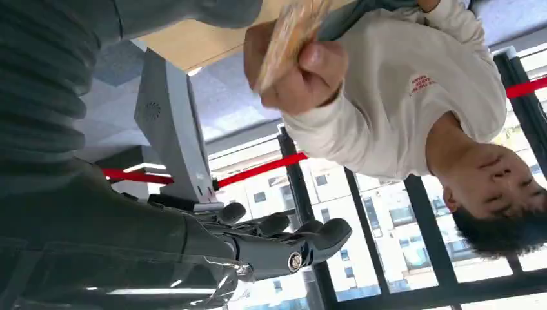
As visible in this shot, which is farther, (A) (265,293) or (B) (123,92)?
(A) (265,293)

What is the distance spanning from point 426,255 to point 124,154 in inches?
149.20

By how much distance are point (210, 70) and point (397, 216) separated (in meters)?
2.72

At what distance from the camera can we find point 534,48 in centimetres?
317.7

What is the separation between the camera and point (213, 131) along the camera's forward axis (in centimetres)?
353.2

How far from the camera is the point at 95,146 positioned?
2.97 meters

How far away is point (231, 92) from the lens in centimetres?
263.1

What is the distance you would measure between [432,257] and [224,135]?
114.74 inches

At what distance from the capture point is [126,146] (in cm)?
322.3

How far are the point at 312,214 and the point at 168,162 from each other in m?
2.71

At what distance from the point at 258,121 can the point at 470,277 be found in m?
2.94

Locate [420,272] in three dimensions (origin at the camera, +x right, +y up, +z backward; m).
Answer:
(1.682, -1.320, -3.170)

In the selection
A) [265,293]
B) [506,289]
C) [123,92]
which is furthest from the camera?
[265,293]

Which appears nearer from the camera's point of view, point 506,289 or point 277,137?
point 506,289

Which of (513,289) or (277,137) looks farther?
(277,137)

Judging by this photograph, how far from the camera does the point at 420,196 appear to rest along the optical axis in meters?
3.27

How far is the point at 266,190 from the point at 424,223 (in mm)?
2101

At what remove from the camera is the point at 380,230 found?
3421 millimetres

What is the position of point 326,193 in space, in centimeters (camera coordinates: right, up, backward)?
(70.3, -49.2, -377.8)

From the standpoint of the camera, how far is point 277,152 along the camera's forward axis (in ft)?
13.65

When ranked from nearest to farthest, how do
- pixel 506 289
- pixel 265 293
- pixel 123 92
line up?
1. pixel 123 92
2. pixel 506 289
3. pixel 265 293

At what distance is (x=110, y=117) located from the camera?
242.9 centimetres

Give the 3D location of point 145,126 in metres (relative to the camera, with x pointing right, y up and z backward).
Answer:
(-0.620, 0.145, -1.340)
